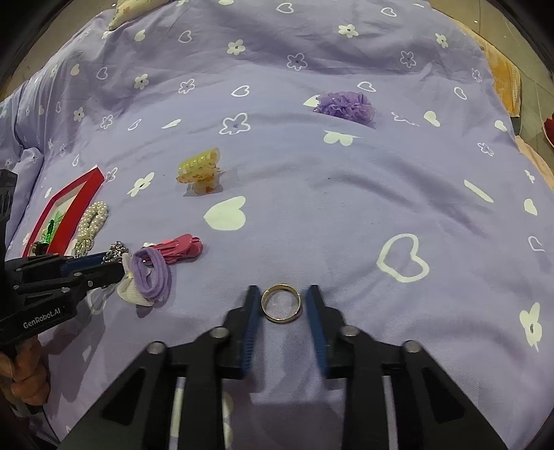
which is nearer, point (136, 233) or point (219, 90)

point (136, 233)

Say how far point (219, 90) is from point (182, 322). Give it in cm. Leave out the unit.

41.2

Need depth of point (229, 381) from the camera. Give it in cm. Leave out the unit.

8.7

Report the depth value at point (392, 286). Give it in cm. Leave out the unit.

10.8

